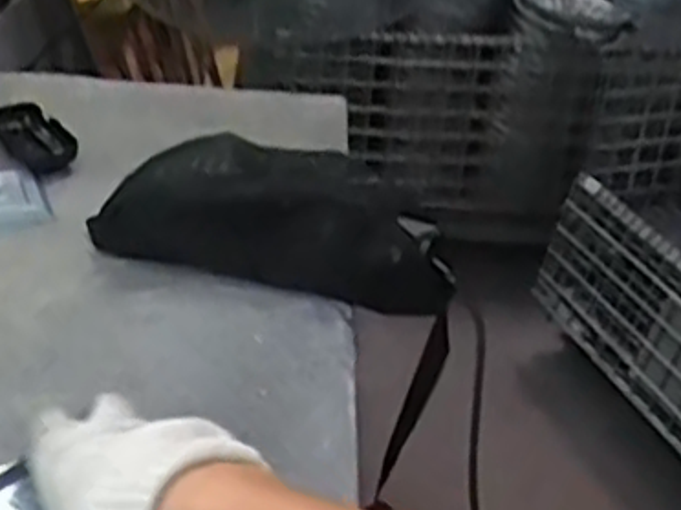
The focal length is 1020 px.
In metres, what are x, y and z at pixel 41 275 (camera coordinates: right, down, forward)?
(-0.233, 0.016, 0.783)

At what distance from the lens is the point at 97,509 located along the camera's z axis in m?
0.424

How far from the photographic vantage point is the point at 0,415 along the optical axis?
63.9 cm

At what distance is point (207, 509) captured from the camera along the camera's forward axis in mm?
407

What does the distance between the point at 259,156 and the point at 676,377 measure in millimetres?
1033

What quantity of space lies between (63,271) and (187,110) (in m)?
0.304

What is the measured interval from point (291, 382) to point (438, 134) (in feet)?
5.619

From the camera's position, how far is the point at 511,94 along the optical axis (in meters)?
2.324

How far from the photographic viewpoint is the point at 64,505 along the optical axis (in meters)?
0.448

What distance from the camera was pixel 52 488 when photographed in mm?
464

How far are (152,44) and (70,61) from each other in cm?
37.3

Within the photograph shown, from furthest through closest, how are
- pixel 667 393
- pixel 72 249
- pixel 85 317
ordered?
pixel 667 393
pixel 72 249
pixel 85 317

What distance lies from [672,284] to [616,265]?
6.59 inches

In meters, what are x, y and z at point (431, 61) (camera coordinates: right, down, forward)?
(0.198, -0.426, 2.268)

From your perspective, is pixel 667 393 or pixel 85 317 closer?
pixel 85 317

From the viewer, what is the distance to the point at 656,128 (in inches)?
81.98

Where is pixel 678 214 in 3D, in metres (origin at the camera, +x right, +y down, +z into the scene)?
(0.659, -0.079, 2.047)

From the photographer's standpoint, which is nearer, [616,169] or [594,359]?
[594,359]

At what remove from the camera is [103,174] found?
3.018 feet

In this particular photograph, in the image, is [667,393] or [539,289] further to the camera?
[539,289]

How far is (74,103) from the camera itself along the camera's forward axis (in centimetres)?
106.6

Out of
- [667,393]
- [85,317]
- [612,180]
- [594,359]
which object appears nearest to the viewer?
[85,317]
